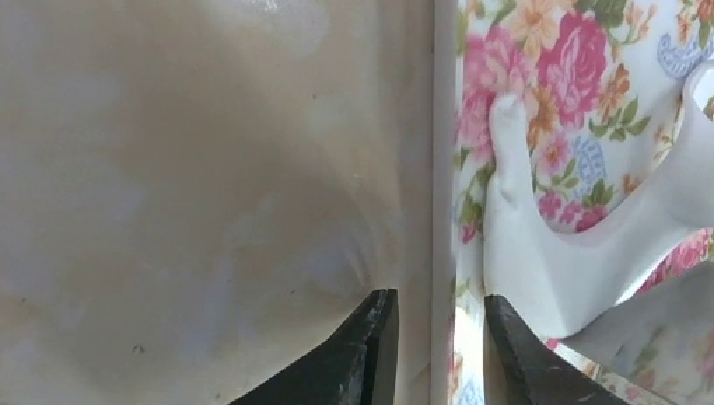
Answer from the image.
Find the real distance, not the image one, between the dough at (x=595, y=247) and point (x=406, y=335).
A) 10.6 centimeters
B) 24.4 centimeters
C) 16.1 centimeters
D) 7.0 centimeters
D
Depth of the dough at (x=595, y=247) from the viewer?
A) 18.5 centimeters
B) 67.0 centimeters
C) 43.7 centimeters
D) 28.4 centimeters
A
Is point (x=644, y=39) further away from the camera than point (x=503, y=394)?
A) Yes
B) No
A
